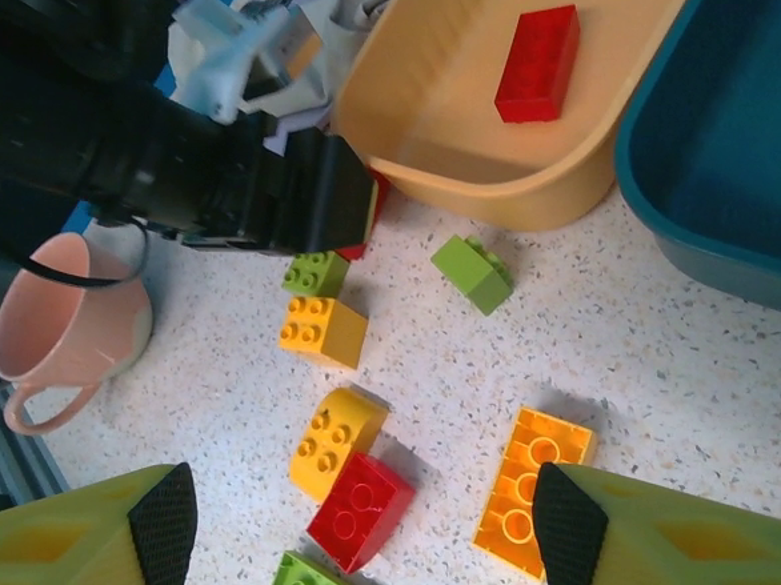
[request] Which side of the green block at <471, 268> do I put my fingers on to slide it farther from the gripper, left or right, in the camera view?
[reply] Left
[request] In the horizontal range covered by the green block at <471, 268> and the light green brick at <317, 275>, is the green block at <471, 268> at the left or right end?
[reply] Right
